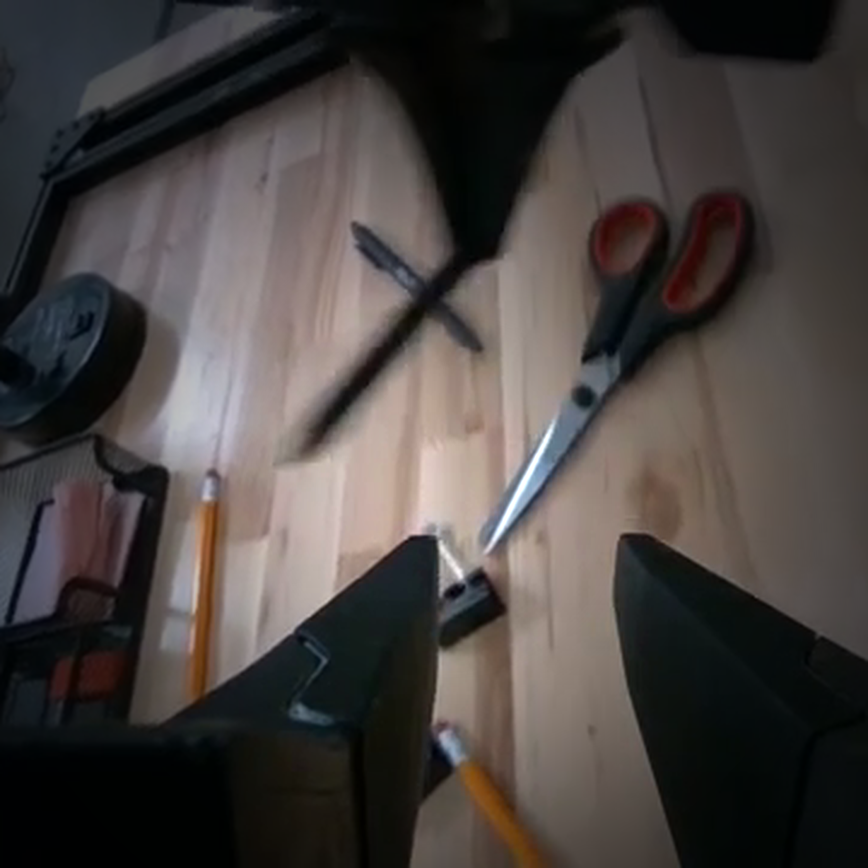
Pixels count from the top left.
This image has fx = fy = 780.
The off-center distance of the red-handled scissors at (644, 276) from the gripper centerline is 7.0 cm to the right.
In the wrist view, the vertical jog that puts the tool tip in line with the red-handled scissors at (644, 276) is 0.4 cm up.
